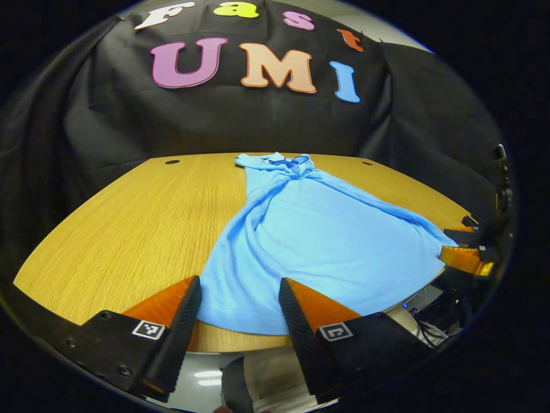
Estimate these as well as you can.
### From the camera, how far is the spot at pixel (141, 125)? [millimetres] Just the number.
501

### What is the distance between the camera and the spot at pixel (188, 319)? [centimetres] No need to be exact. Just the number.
9

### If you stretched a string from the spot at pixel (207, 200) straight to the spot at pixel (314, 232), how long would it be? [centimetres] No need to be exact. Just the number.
19

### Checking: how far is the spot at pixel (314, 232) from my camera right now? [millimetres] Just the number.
241

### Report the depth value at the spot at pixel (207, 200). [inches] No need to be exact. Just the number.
12

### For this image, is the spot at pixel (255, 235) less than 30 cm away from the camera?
Yes

